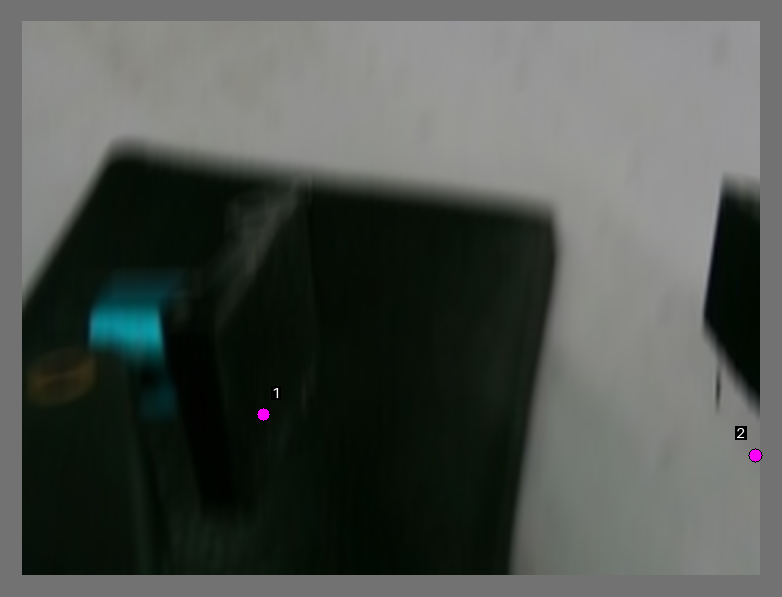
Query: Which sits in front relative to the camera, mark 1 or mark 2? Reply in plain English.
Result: It looks like mark 1 is nearer.
